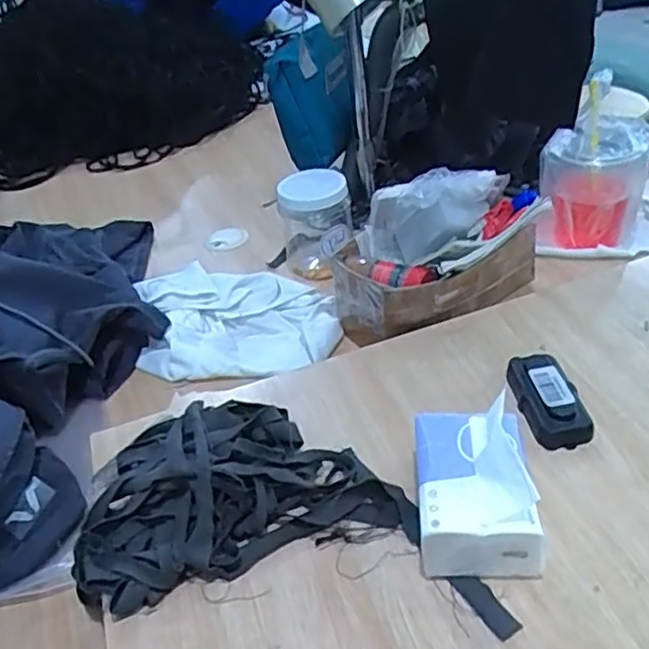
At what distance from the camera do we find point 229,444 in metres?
0.56

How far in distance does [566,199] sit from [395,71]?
0.29 metres

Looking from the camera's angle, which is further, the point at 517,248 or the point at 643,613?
the point at 517,248

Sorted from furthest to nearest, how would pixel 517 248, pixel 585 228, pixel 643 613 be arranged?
pixel 585 228 > pixel 517 248 > pixel 643 613

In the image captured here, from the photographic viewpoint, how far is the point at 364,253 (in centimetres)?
82.0

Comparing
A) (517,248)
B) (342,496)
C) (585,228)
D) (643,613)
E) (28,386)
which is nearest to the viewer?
(643,613)

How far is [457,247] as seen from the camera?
701 millimetres

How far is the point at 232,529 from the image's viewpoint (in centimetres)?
54.3

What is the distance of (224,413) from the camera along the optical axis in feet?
1.91

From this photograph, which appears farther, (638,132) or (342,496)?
(638,132)

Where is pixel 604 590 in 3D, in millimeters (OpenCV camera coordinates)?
(200, 190, 478)

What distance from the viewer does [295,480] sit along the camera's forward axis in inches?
22.35

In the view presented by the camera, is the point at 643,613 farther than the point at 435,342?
No

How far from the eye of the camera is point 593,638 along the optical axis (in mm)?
452

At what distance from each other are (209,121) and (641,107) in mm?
1036

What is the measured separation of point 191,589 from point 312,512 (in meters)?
0.11

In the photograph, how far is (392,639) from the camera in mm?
472

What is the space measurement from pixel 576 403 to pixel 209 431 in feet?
1.05

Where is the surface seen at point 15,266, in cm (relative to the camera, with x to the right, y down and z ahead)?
(-34.8, -6.5, 76.6)

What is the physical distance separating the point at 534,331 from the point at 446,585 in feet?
1.01

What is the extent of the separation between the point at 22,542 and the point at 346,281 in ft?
1.35

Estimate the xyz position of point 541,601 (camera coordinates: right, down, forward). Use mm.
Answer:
(155, 198, 478)

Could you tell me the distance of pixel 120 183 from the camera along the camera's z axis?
1.30m
